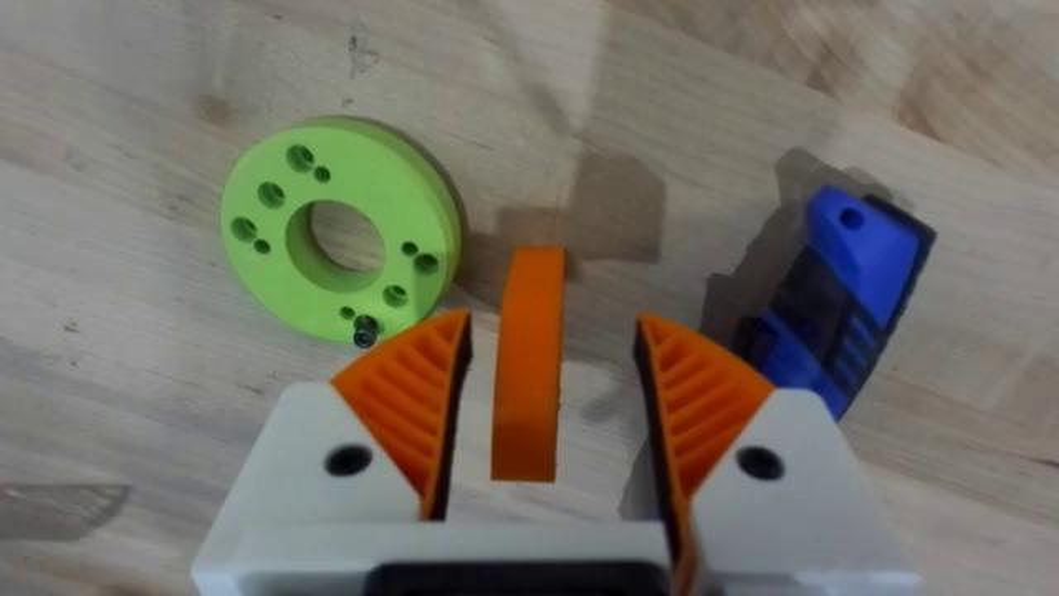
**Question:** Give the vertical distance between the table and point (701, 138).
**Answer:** Its height is 0.0 inches.

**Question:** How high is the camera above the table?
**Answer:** The camera is at 8.8 inches.

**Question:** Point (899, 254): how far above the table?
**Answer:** Its height is 1.3 inches.

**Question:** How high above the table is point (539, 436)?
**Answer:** Its height is 3.7 inches.

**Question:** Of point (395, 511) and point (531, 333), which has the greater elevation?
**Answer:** It's point (395, 511).

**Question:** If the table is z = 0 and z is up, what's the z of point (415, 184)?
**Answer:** Its height is 0.7 inches.

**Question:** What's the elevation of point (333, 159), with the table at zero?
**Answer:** Its height is 0.8 inches.

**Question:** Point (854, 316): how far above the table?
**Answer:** It's 1.4 inches up.

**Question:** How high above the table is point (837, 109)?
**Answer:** Its height is 0.0 inches.

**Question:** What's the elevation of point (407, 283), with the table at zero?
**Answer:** It's 0.8 inches up.

